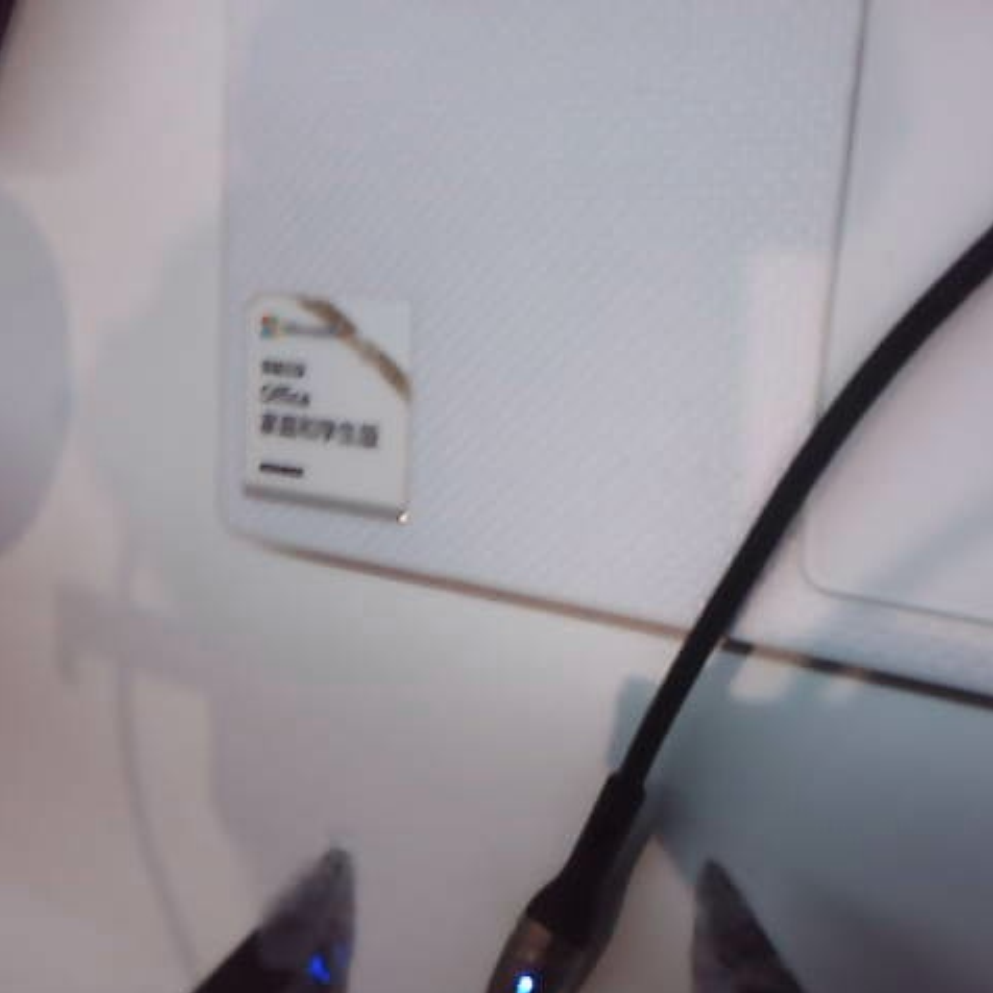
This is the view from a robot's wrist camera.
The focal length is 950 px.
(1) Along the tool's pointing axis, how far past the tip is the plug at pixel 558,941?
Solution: 16 millimetres
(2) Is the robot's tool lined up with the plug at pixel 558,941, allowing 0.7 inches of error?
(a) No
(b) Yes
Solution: a
